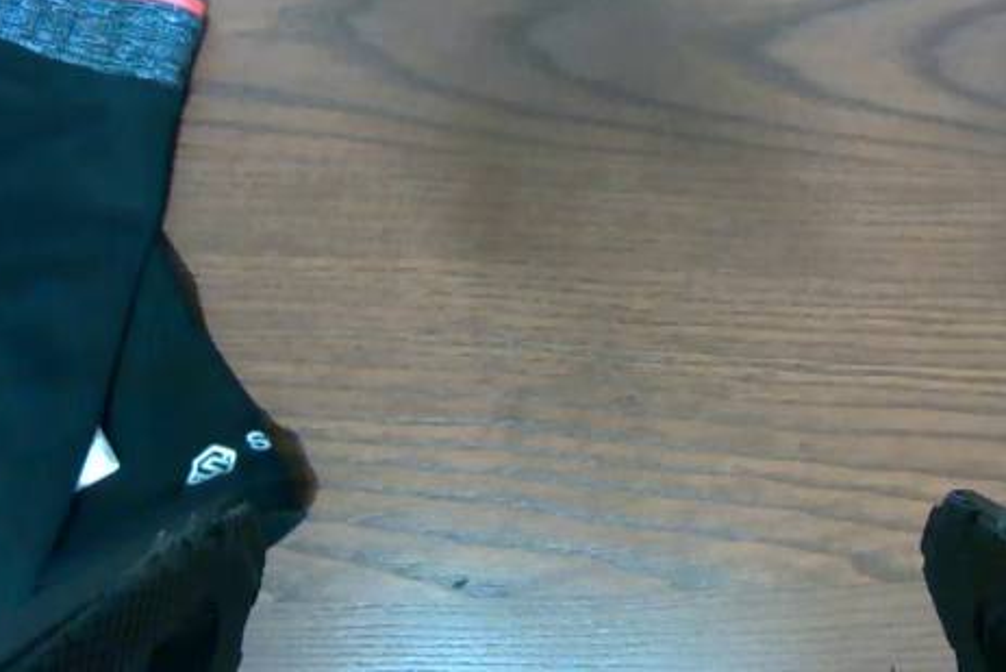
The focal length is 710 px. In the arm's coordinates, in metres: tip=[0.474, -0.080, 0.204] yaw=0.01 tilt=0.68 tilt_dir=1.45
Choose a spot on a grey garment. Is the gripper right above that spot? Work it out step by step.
Grey garment: at (116, 33)
Where the gripper would land: (541, 467)
Gap right in the picture ≈ -0.190 m
Gap up in the picture ≈ 0.182 m
Picture right, in the arm's axes = (cos(yaw), sin(yaw)) = (cos(0.01), sin(0.01)) = (1.000, 0.010)
Picture up, in the arm's axes = (-sin(yaw), cos(yaw)) = (-0.010, 1.000)
Move = gap right × picture right + gap up × picture up = -0.190 × (1.000, 0.010) + 0.182 × (-0.010, 1.000) = (-0.192, 0.180) m
Target = tip + move = (0.474, -0.080) + (-0.192, 0.180) = (0.282, 0.100) m
Distance to move = √((-0.192)² + 0.180²) = 0.263 m
Lined up (within 0.02 m)? 0.263 ≥ 0.02, so no
